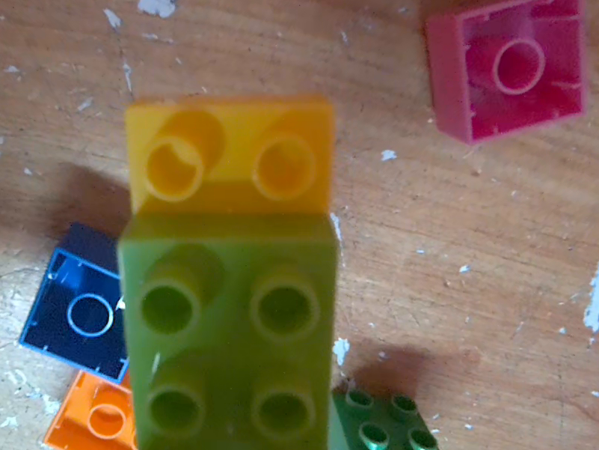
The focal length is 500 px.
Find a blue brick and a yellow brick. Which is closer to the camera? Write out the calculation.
Blue brick: pixel (78, 317), depth ~ 14.9 cm
Yellow brick: pixel (217, 154), depth ~ 7.3 cm
Compare the depths: 7.3 < 14.9
Closer to the camera: yellow brick
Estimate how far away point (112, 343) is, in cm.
15.1
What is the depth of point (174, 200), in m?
0.073
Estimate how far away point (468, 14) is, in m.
0.124
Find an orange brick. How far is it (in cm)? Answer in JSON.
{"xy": [93, 429], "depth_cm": 16.9}
